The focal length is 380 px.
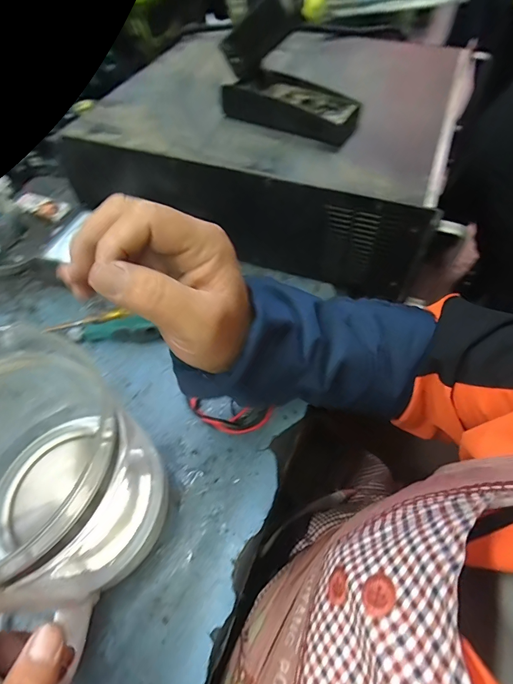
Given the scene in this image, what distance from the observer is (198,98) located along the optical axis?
517mm

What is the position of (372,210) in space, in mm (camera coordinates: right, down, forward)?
(121, -138, 394)

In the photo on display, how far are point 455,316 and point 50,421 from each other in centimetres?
43.2

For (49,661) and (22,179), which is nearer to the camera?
(49,661)

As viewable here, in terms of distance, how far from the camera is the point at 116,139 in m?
0.462

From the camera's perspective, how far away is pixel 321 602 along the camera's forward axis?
192mm

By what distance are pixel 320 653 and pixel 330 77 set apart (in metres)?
0.726

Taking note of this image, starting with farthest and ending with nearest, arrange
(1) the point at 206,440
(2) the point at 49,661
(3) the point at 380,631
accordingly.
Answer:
(1) the point at 206,440 → (2) the point at 49,661 → (3) the point at 380,631

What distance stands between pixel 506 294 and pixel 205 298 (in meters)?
0.899

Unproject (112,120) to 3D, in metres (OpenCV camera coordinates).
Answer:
(-0.188, -0.288, 0.490)

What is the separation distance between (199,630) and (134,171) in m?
0.494

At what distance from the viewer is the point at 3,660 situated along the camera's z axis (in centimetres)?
20.3

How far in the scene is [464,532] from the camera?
0.482ft

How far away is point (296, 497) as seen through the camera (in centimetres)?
59.9

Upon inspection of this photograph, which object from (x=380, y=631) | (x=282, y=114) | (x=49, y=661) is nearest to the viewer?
(x=380, y=631)

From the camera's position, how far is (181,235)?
20.9 cm

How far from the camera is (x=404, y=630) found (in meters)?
0.145

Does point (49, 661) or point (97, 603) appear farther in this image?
point (97, 603)

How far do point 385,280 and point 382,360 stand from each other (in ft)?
0.563

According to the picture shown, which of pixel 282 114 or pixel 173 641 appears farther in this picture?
pixel 282 114

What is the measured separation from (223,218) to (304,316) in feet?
0.852

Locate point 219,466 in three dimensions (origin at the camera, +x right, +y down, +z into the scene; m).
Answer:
(-0.037, 0.124, 0.376)

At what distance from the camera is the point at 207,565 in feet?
1.075
